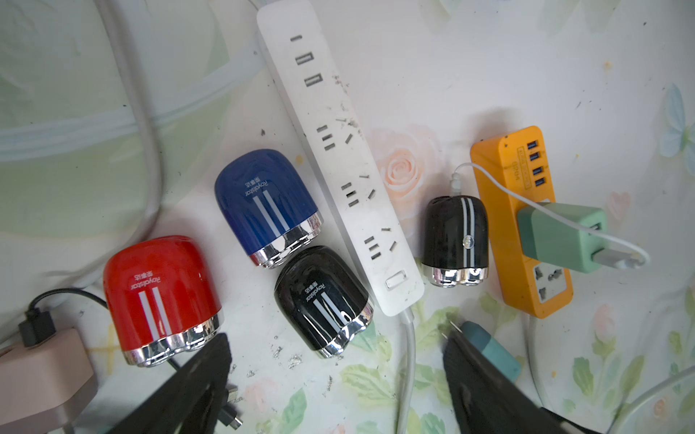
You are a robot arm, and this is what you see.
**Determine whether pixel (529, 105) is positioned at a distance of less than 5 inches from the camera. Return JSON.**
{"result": false}

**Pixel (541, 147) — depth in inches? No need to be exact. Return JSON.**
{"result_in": 8}

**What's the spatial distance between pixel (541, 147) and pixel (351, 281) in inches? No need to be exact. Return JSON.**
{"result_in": 8}

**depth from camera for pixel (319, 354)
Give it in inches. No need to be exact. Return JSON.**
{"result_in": 7}

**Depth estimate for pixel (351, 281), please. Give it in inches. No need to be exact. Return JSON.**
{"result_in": 7}

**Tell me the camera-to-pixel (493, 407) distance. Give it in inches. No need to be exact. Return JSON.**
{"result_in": 3}

